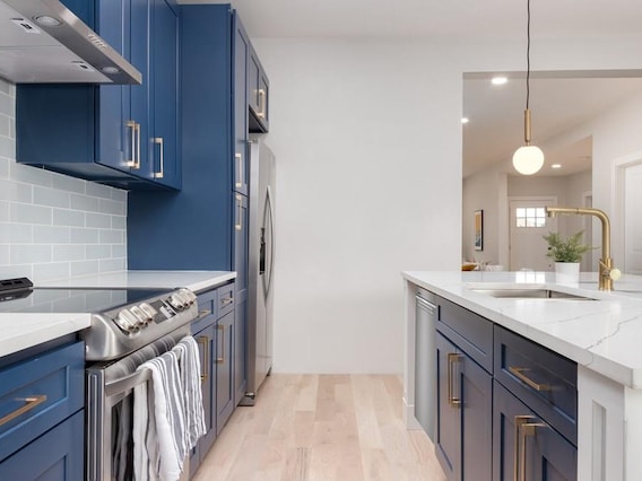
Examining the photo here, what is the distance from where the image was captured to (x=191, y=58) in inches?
114

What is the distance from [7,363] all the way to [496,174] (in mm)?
9435

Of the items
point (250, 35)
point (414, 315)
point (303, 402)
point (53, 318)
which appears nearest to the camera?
point (53, 318)

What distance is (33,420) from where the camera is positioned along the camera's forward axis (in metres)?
0.96

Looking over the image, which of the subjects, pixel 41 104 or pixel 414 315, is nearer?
pixel 41 104

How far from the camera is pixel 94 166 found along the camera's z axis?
6.61ft

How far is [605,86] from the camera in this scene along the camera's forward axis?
4965 mm

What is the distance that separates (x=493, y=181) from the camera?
955 cm

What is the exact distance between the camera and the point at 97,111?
1928mm

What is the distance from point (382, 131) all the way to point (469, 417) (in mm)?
2777

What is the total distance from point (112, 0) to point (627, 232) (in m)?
5.62

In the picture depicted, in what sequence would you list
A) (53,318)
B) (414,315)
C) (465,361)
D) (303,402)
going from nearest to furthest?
(53,318), (465,361), (414,315), (303,402)

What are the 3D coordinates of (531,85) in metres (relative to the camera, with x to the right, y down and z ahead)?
(2.16, -1.59, 4.90)

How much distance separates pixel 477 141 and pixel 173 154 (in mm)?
5807

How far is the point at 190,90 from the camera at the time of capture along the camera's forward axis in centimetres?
290

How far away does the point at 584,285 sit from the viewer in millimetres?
2092

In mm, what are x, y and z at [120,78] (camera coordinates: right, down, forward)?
(-735, -595, 1785)

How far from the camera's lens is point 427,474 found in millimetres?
2216

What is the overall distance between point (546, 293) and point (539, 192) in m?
9.05

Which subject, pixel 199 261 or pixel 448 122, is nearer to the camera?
pixel 199 261

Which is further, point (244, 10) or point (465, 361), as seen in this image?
point (244, 10)

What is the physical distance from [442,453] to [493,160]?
796cm

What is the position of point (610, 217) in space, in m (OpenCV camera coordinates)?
(3.40, -0.27, 5.59)
